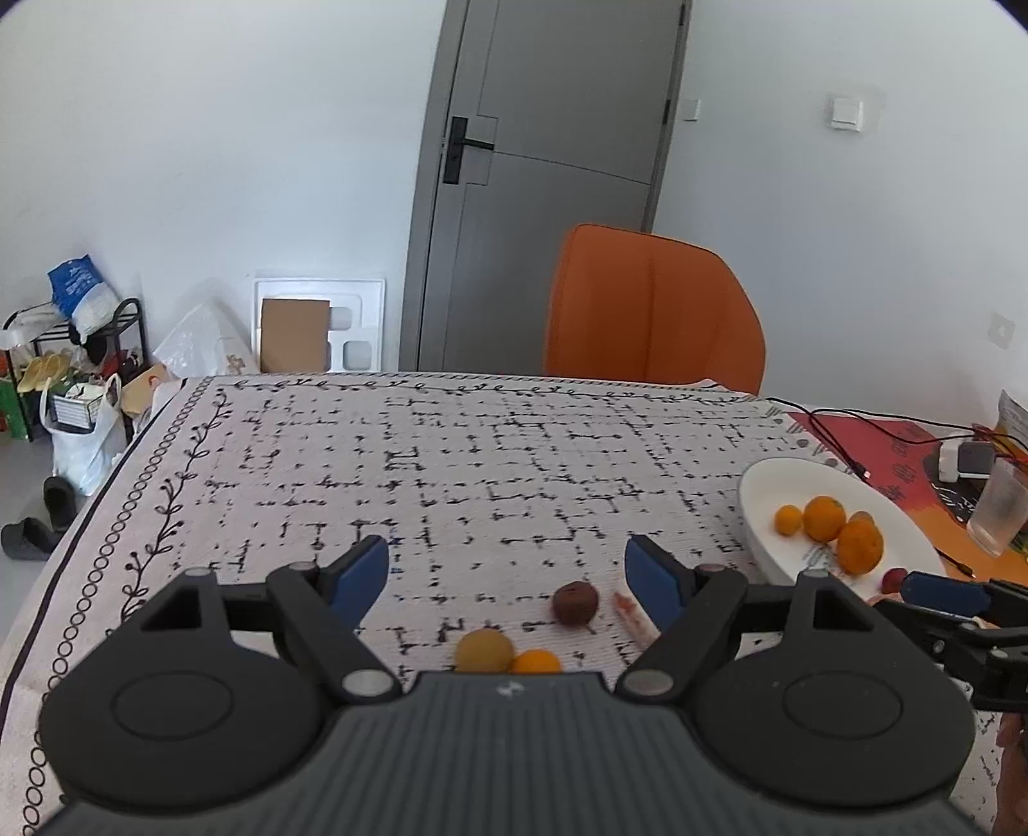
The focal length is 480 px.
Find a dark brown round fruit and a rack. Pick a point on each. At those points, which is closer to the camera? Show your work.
Dark brown round fruit: at (576, 602), depth ≈ 23.2 cm
Rack: at (130, 312), depth ≈ 127.6 cm
Depths: 23.2 < 127.6
Closer to the camera: dark brown round fruit
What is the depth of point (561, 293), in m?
0.683
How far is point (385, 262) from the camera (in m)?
1.518
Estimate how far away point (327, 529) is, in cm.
26.7
